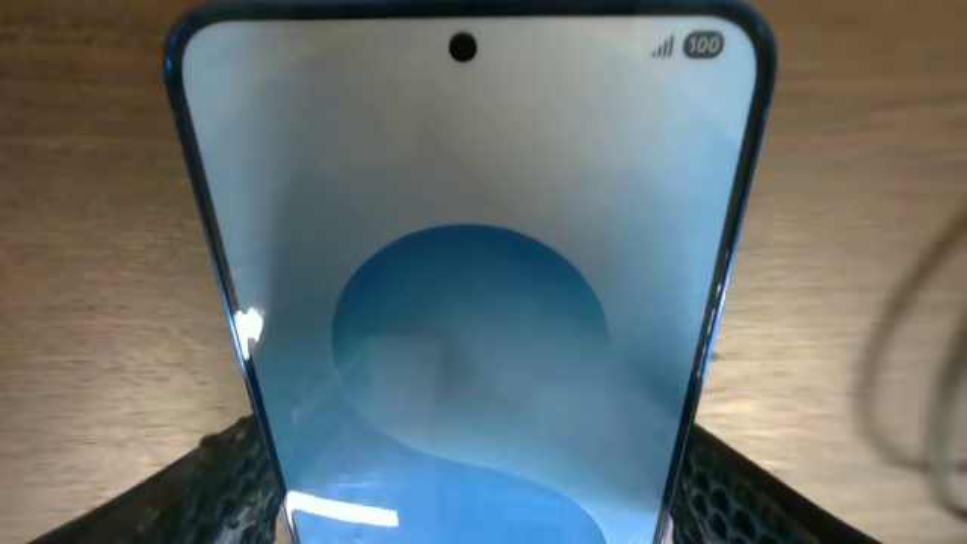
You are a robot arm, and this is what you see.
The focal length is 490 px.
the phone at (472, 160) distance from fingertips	5.8 centimetres
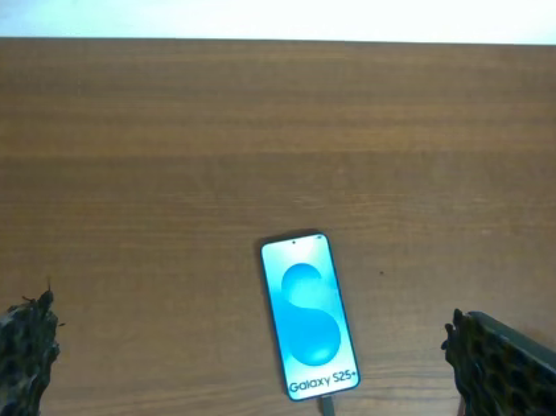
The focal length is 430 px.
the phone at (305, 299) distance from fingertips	36.8 centimetres
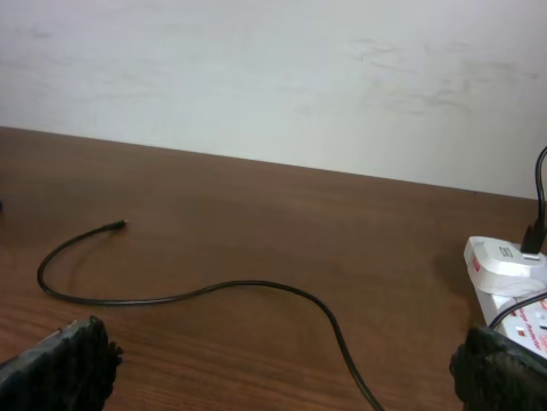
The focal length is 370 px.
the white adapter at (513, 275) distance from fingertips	30.6 centimetres
